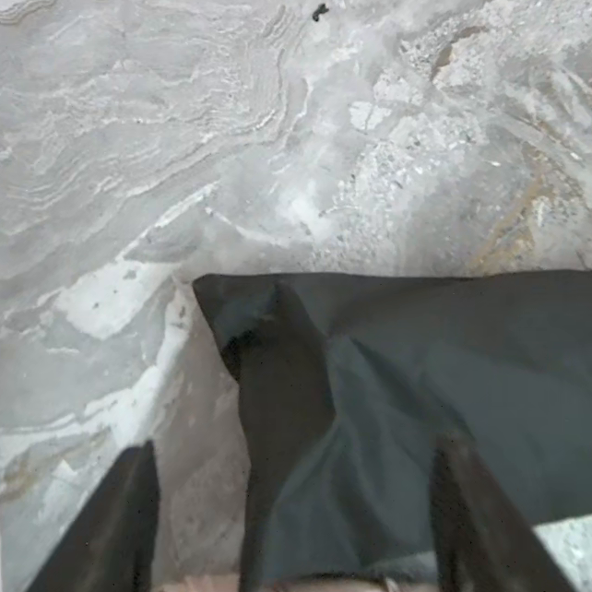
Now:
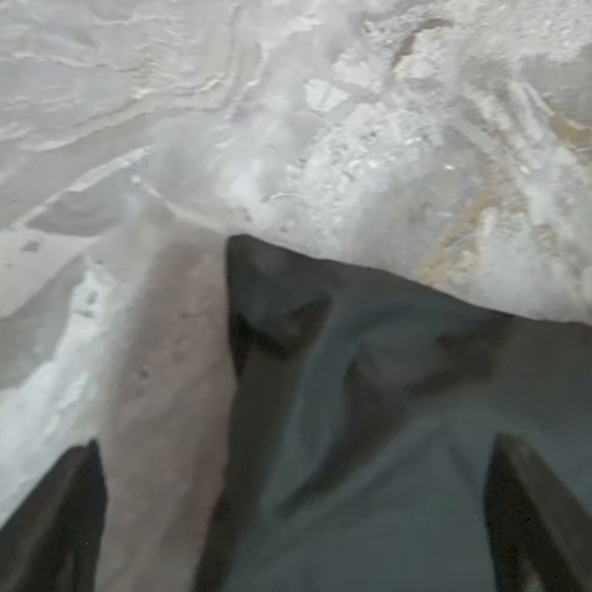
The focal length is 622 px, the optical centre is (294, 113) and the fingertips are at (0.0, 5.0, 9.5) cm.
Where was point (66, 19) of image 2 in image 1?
[140, 86]
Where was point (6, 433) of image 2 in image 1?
[126, 425]
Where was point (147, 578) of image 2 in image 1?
[236, 539]
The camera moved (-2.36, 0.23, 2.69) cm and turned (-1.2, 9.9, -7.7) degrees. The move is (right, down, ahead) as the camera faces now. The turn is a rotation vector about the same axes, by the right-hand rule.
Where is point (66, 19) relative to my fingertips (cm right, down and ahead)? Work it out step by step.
Same point in image 1: (140, 86)
Lens distortion: small
Without the rotation = (140, 86) rotated by (1.2, -9.9, 7.7) degrees = (26, 42)
Disparity in x = 26 - 66 = -40 px
Pixels from centre = 26 - 294 = -268 px
Depth = (focal length * move right - pixels from centre * move ahead) / disparity = (622 * (-2.36) - (-268) * 2.69) / (-40) = (-1467.92 - (-720.92)) / (-40) = -747 / (-40) = 18.7 cm
Right of the camera ~ -6.9 cm
Down from the camera ~ -2.6 cm
From the fingertips = (right, down, depth) - fingertips = (-6.9, -2.6, 18.7) - (0.0, 5.0, 9.5) = (-6.9, -7.6, 9.2) cm
Is that point where the fingertips would close? no
